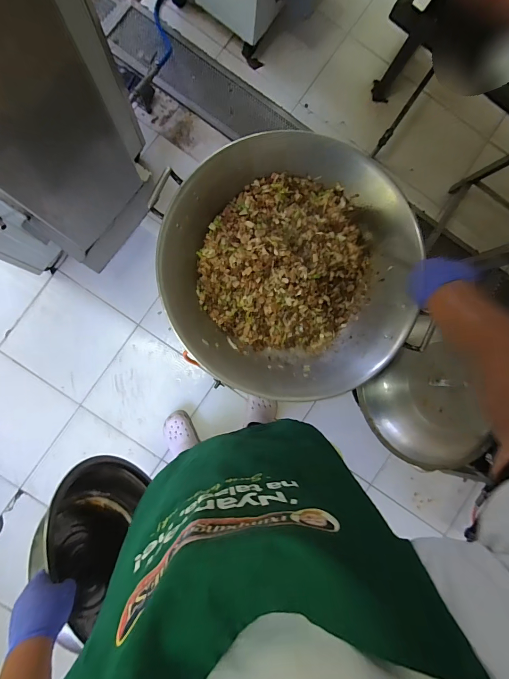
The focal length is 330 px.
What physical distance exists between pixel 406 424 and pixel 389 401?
0.257 feet

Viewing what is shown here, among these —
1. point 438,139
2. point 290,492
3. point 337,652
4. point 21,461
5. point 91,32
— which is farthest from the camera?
point 438,139

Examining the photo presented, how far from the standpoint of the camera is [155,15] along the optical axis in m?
1.386

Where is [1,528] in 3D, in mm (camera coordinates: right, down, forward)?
(-996, 745, 1313)

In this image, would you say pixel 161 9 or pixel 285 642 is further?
pixel 161 9

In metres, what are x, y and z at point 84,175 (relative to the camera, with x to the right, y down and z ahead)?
(-0.462, -0.447, 0.906)

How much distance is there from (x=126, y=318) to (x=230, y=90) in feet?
3.491

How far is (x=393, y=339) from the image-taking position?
33.13 inches

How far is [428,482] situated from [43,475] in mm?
1559

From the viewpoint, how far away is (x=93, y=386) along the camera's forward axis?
1.352 m

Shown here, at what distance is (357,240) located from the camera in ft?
2.971

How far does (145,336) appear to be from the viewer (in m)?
1.369

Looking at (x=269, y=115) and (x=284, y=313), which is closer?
(x=284, y=313)

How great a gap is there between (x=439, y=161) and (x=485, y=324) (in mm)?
1395

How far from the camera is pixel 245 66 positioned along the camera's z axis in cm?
139.9

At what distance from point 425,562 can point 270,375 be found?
24.74 inches

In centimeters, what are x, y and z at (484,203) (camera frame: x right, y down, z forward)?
(97.0, -57.4, 140.6)

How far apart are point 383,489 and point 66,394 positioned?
4.609 ft

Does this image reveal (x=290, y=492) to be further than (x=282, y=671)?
Yes

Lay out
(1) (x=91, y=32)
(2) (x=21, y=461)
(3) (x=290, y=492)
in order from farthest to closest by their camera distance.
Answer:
(2) (x=21, y=461) > (1) (x=91, y=32) > (3) (x=290, y=492)

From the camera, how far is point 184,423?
133.2 cm

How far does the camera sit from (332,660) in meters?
0.189

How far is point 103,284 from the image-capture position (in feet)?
4.385
